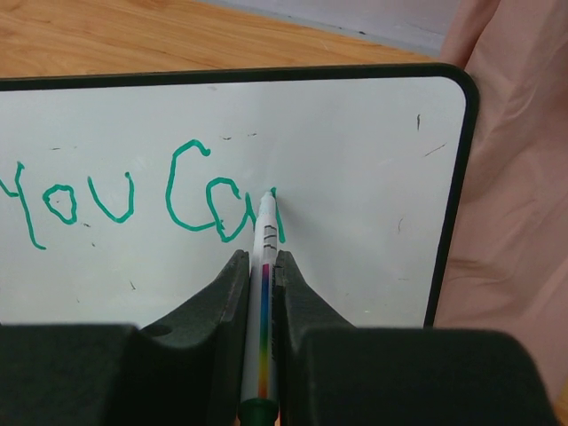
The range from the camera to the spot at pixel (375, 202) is 19.2 centimetres.
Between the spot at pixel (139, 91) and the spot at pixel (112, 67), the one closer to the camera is the spot at pixel (139, 91).
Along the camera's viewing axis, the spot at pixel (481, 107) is 16.9 centimetres out.
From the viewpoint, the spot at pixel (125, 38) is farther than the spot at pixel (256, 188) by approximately 26.8 centimetres.
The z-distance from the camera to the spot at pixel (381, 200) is 19.1 centimetres.
